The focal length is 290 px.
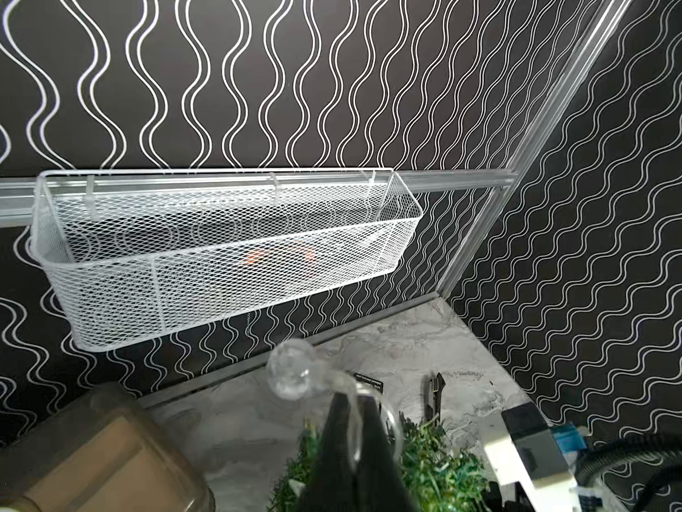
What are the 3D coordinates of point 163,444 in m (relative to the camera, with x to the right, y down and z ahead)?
(-0.178, 0.178, 0.311)

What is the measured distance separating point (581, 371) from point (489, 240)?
1.192 ft

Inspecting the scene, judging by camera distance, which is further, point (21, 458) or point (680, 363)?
point (680, 363)

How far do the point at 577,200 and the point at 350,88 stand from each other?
1.875ft

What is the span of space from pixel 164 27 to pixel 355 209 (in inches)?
11.77

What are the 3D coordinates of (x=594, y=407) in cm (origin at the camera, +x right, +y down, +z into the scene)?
(58.3, 32.4, 63.6)

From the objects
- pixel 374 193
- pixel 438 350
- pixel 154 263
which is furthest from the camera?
pixel 438 350

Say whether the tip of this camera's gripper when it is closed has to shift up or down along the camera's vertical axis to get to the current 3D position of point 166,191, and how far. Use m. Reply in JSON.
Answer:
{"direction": "up", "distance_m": 0.109}

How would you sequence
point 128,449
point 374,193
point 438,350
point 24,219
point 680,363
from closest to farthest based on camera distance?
point 24,219, point 128,449, point 374,193, point 680,363, point 438,350

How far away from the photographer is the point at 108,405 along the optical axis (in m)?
0.321

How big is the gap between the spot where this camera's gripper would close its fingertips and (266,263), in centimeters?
22.2

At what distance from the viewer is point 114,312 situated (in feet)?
0.838

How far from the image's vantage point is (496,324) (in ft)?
2.714

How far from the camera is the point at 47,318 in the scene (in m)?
0.388

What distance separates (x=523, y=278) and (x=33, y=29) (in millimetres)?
915

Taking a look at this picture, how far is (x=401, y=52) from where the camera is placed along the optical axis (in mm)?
389

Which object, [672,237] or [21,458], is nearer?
[21,458]

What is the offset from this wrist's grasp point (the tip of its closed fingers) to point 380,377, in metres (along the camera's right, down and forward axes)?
(0.086, 0.212, 0.562)

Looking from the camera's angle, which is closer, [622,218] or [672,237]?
[672,237]

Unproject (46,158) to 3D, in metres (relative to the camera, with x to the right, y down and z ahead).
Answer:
(-0.279, -0.088, 0.286)

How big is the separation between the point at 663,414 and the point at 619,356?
10.8 cm

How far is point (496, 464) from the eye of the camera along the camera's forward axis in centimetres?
19.4

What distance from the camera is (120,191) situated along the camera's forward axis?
0.284 metres

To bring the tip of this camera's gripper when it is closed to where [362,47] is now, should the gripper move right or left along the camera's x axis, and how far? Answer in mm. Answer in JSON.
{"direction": "right", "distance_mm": 23}

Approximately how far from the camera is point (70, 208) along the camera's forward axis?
0.892 feet

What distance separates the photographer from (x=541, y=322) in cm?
71.0

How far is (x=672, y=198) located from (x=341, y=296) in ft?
2.179
